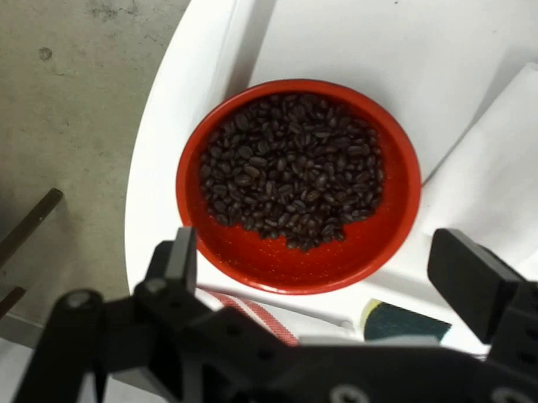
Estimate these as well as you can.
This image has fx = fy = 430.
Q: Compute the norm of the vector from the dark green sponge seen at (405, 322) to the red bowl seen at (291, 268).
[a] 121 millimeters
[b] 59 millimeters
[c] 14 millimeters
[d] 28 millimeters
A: a
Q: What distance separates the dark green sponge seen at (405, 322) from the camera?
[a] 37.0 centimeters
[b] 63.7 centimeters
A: a
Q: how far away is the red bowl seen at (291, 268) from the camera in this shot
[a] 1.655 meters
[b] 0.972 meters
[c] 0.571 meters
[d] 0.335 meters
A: d
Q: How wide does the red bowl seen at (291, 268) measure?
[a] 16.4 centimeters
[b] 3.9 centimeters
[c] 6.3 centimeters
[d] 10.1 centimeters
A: a
